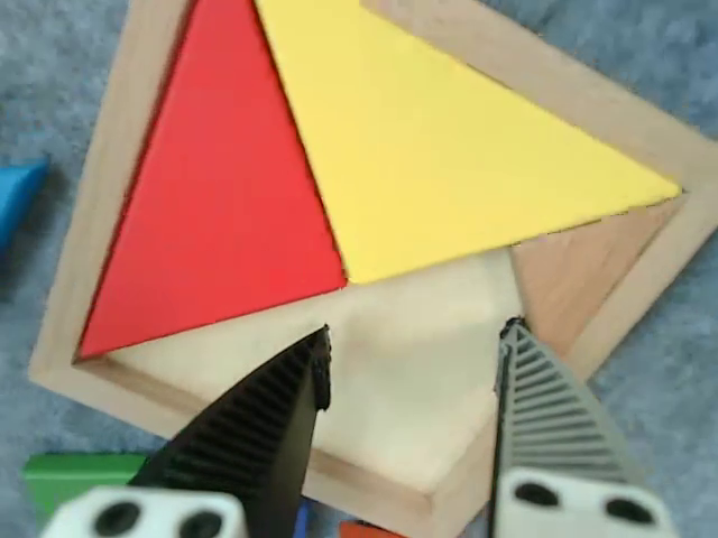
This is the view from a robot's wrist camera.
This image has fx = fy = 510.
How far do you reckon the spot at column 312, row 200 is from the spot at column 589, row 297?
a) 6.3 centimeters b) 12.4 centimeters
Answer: a)
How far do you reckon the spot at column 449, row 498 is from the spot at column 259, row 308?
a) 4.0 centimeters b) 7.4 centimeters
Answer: b)
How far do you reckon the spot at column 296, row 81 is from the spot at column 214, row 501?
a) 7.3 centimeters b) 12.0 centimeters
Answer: a)
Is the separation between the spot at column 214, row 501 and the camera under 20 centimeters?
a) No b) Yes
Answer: b)
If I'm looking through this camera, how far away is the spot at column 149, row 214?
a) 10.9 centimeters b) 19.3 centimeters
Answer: a)
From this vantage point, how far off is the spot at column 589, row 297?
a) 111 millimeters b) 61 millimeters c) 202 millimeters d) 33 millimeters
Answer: a)
